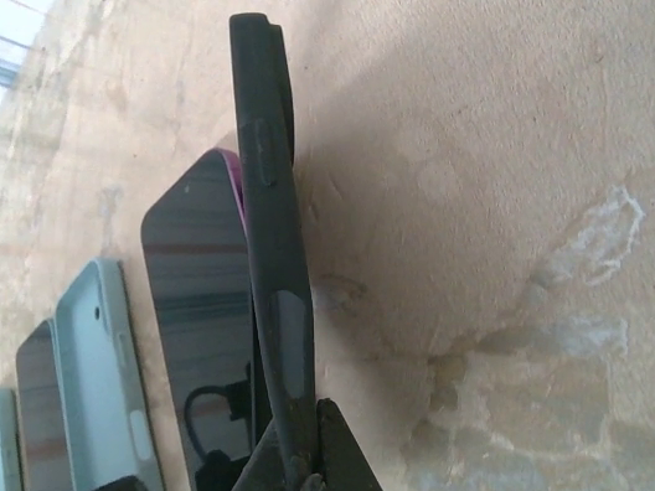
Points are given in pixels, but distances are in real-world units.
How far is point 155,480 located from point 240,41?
192 millimetres

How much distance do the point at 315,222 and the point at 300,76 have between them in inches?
2.18

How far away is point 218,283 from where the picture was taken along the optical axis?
18.7cm

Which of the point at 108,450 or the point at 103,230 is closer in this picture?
the point at 108,450

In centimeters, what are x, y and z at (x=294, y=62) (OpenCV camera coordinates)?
(-1.2, -6.8, 18.3)

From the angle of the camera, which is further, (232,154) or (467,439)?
(232,154)

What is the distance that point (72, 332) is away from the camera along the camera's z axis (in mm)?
285

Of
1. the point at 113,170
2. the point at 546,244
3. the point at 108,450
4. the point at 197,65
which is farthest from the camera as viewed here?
the point at 113,170

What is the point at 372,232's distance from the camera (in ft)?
0.501

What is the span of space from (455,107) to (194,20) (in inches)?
5.97

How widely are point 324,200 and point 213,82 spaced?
9.0 cm

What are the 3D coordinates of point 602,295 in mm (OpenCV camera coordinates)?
(61, 11, 111)

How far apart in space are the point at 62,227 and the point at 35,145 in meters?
0.094

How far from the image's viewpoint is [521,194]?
12.4cm

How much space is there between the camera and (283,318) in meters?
0.080

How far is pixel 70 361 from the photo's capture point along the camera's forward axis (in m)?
0.280

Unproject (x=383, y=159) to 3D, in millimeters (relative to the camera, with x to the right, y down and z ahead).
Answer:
(17, -26, 152)

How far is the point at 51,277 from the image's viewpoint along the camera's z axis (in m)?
0.320

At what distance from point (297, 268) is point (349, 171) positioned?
0.083 metres

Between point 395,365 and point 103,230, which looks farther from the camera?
point 103,230

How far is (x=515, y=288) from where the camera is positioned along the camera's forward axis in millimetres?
123

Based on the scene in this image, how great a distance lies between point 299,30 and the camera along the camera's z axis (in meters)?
0.182

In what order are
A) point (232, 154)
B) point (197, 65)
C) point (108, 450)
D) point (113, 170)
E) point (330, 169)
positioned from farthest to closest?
point (113, 170), point (108, 450), point (197, 65), point (232, 154), point (330, 169)
